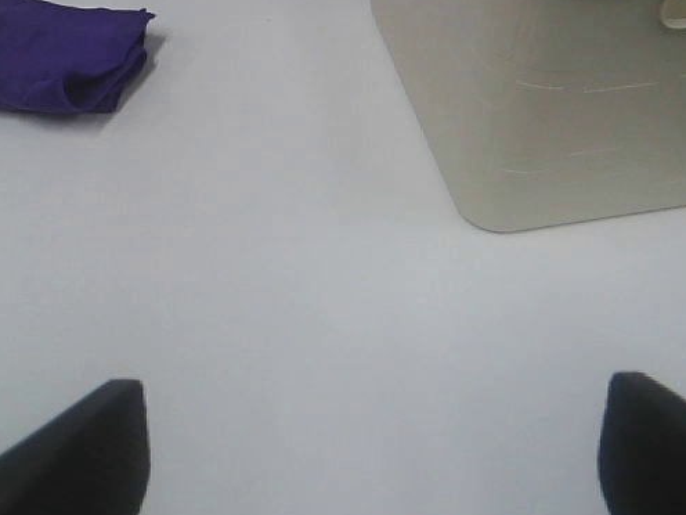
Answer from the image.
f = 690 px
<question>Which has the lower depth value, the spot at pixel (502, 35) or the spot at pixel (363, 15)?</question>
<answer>the spot at pixel (502, 35)</answer>
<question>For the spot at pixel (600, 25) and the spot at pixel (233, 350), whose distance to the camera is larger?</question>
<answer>the spot at pixel (233, 350)</answer>
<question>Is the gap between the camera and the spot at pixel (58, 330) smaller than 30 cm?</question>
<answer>no</answer>
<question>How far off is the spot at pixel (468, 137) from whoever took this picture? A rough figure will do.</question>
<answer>approx. 44 cm</answer>
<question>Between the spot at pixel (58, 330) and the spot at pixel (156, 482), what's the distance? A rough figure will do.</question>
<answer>approx. 12 cm</answer>
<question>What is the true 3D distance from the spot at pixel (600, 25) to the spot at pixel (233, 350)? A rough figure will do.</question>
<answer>approx. 27 cm</answer>
